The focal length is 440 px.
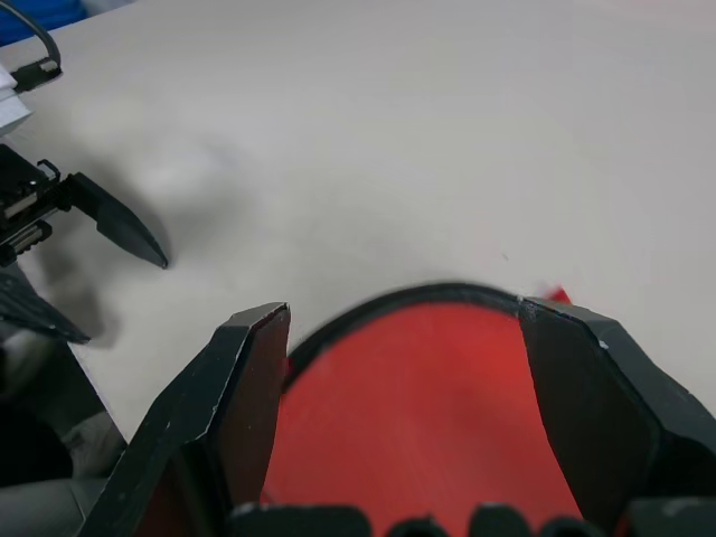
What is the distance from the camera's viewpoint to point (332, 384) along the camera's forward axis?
0.659ft

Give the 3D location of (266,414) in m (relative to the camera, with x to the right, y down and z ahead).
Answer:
(-0.016, 0.027, 0.081)

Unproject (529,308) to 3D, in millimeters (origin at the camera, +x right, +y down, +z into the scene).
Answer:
(39, 9, 97)

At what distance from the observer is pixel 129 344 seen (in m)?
0.24

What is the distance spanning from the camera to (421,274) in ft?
0.82

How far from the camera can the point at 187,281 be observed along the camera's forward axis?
0.26 metres

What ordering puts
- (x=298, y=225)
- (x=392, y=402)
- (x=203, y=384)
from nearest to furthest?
1. (x=203, y=384)
2. (x=392, y=402)
3. (x=298, y=225)

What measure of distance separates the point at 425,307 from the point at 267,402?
0.497ft

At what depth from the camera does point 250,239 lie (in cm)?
27.9

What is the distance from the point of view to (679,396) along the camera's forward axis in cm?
6.2

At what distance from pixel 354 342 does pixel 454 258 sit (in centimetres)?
8.4

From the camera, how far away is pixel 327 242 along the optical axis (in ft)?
0.90

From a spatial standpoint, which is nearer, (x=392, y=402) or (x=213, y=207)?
(x=392, y=402)

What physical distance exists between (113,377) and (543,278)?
0.24 m

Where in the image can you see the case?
[436, 379]

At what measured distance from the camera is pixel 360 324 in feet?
0.72

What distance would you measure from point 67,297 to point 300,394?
6.41 inches

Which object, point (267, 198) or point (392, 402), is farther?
point (267, 198)
